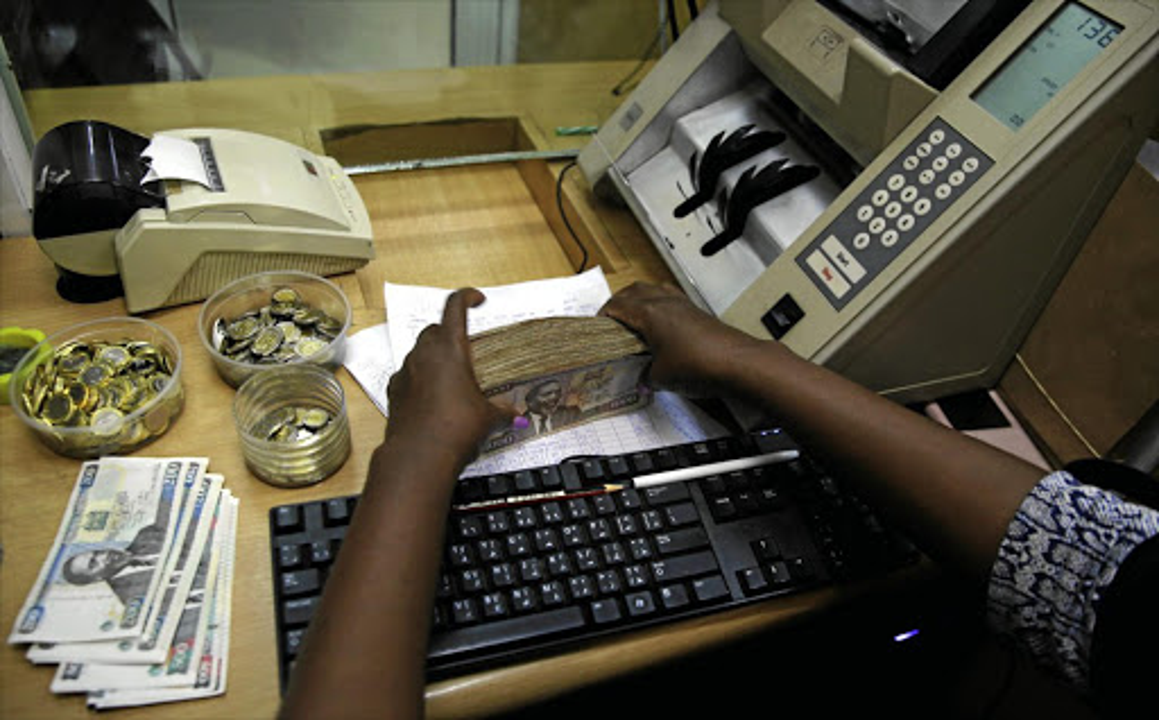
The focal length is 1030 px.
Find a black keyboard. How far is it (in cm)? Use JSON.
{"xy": [605, 549], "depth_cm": 66.6}
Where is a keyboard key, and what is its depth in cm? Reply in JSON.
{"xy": [505, 632], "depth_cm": 62.2}
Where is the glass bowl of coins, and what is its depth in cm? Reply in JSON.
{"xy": [100, 388], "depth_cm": 71.4}
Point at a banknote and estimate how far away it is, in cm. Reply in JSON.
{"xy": [209, 653], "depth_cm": 59.9}
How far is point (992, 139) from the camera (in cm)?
69.5
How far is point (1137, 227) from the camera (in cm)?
79.6
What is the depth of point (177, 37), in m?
0.987
